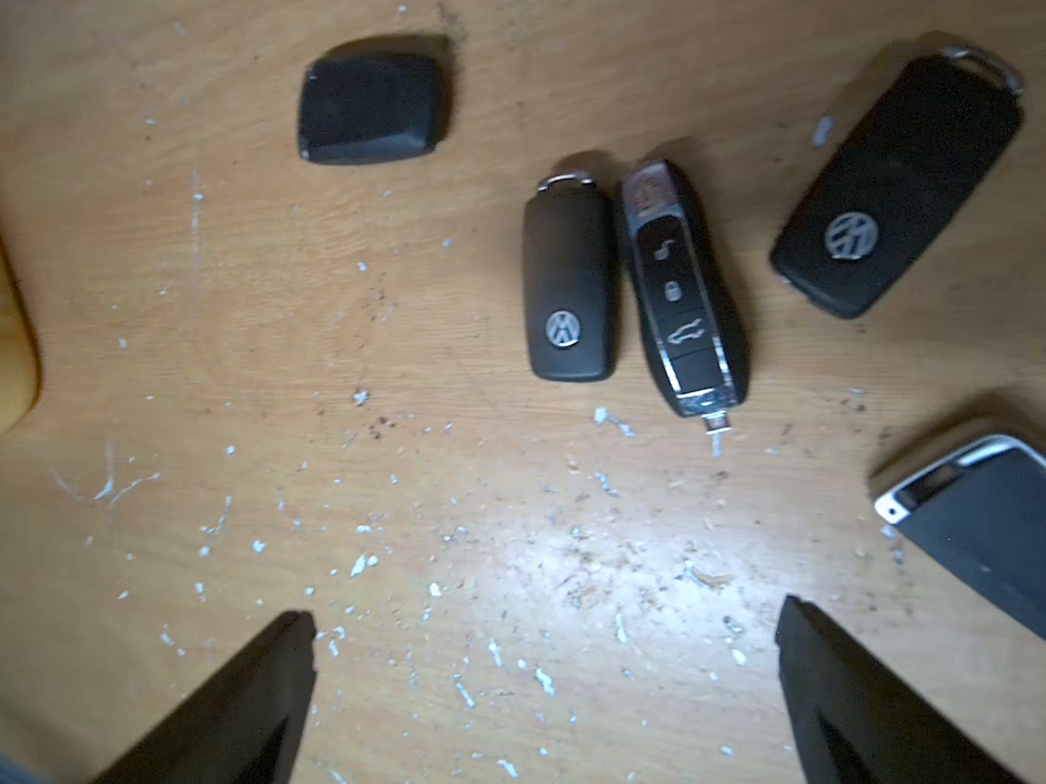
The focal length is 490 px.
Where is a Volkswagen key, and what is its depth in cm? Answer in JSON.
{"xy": [567, 284], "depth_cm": 17.0}
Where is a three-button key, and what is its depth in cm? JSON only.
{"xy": [682, 291], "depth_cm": 15.2}
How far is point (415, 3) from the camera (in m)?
0.198
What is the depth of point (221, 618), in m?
0.299
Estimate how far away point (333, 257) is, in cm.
23.2
